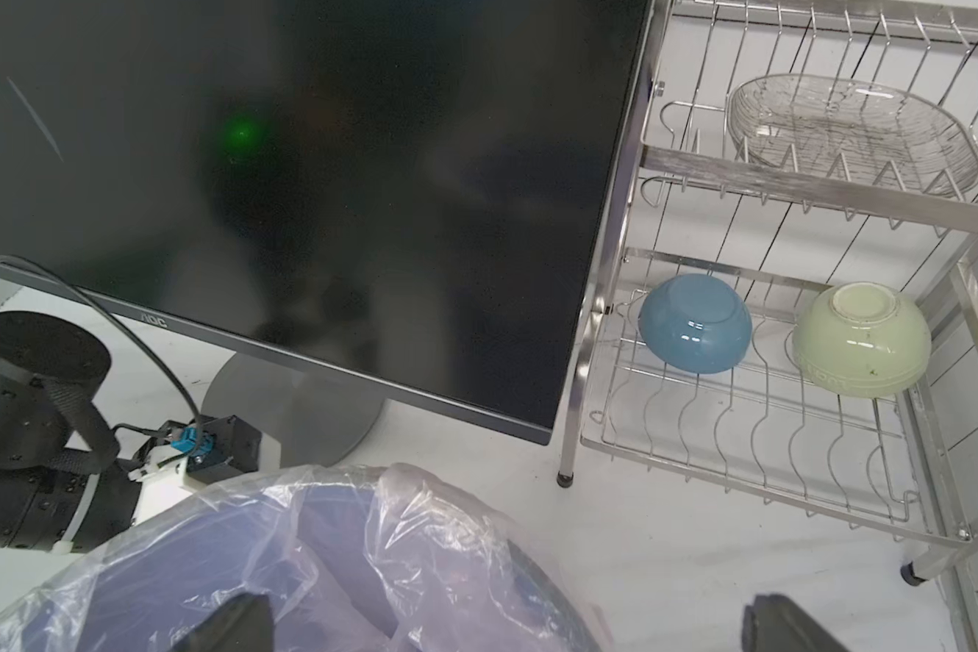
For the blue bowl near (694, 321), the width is 11 cm.
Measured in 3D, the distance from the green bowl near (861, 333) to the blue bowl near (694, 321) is 14 cm.
